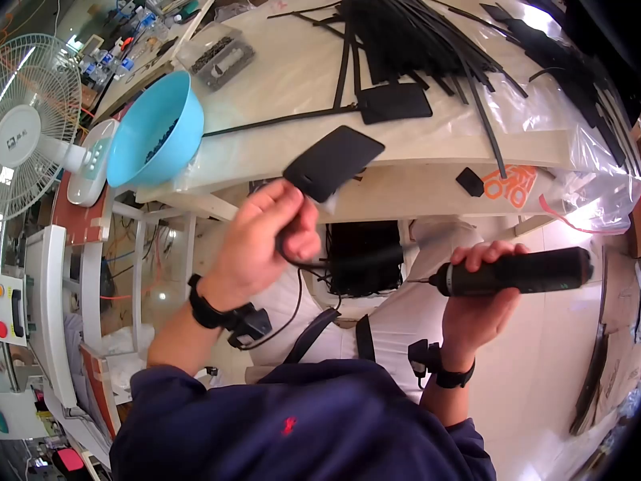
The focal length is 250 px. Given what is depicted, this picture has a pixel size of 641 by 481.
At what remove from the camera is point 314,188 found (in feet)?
0.75

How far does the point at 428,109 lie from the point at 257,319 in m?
0.35

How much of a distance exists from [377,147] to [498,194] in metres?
0.55

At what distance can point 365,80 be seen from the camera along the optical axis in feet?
1.02

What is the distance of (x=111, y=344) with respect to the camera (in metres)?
0.92

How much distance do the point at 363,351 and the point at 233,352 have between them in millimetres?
954

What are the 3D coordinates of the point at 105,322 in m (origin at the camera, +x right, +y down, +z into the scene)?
(-1.709, 0.682, 1.328)

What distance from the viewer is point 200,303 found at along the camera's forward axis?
0.25 metres

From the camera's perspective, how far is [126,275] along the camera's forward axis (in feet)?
4.56

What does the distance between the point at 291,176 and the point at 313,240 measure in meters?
0.07

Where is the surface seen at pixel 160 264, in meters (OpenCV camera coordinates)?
(-1.001, 0.158, 1.309)

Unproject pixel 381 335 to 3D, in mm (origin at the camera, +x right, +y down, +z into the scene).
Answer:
(122, 184, 446)

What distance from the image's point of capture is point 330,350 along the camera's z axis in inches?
17.87

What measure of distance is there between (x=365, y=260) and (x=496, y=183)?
524 millimetres

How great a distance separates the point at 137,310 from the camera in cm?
106.0

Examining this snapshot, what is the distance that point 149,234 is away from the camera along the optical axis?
1403 mm

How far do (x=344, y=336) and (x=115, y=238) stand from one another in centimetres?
195.2

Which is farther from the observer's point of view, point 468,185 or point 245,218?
point 468,185

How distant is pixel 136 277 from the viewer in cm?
108.9
